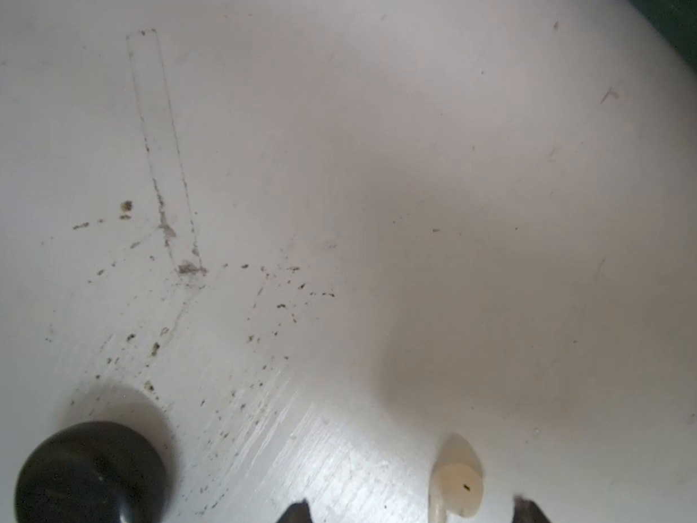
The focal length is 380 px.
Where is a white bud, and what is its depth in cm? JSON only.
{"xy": [454, 489], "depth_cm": 13.8}
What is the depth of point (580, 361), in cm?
13.4
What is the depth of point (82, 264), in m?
0.14
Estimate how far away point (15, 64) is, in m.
0.14
